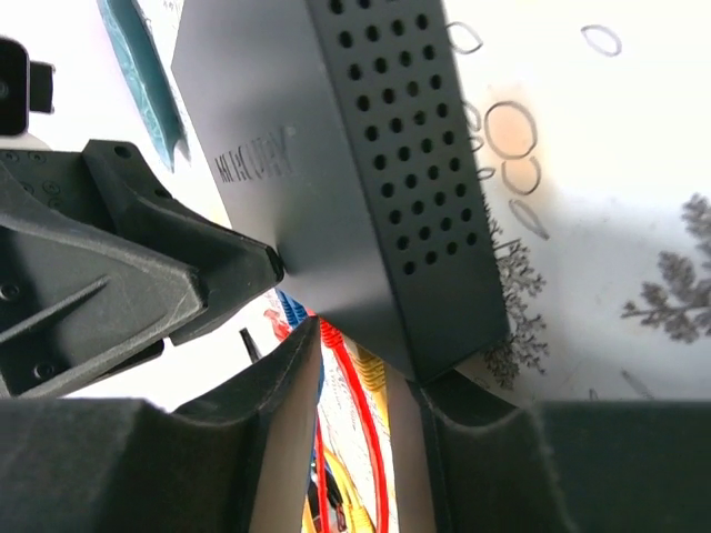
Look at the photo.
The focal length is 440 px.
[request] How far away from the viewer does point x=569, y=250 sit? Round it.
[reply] 3 in
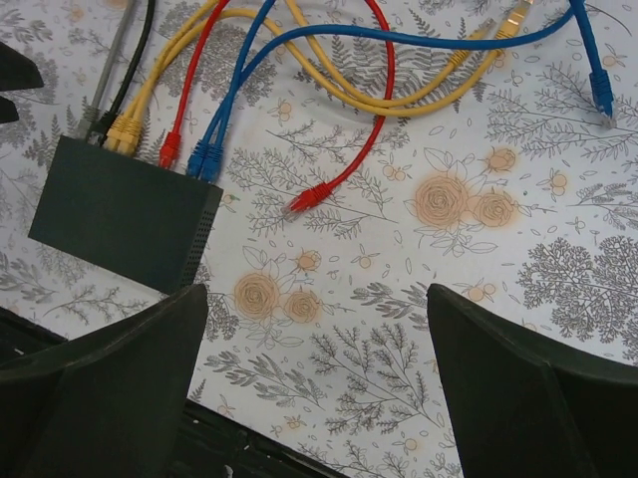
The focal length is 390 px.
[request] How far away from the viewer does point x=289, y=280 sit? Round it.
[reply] 13 in
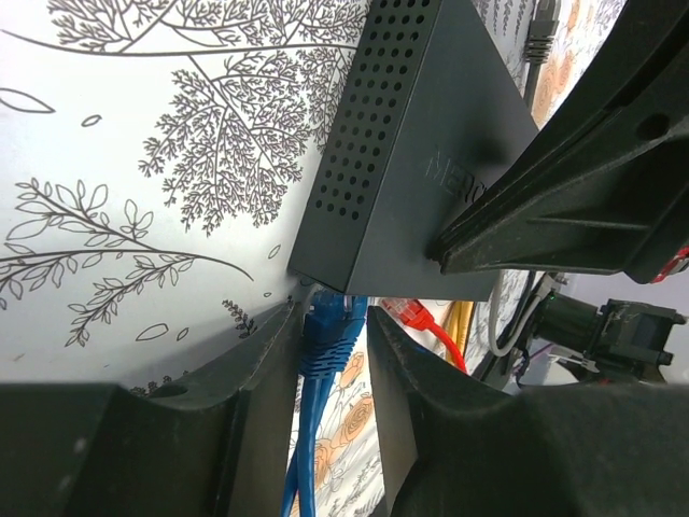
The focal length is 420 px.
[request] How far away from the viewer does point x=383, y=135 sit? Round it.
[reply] 5 in
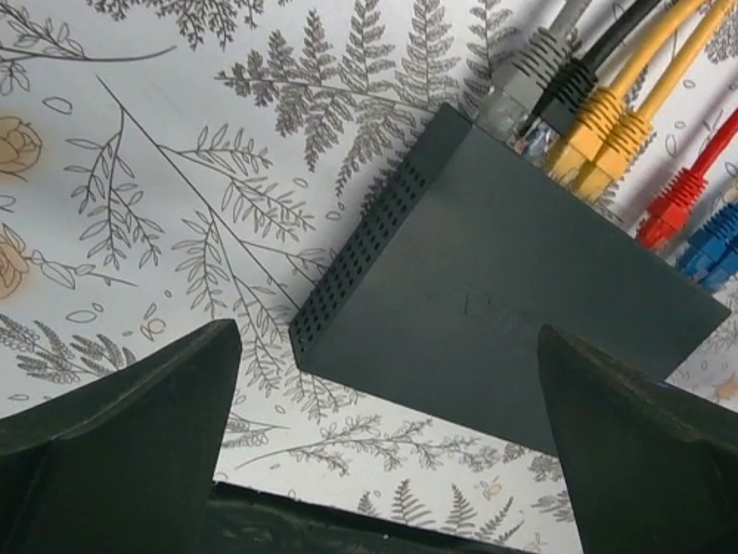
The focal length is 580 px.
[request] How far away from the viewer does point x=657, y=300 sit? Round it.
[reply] 9 in
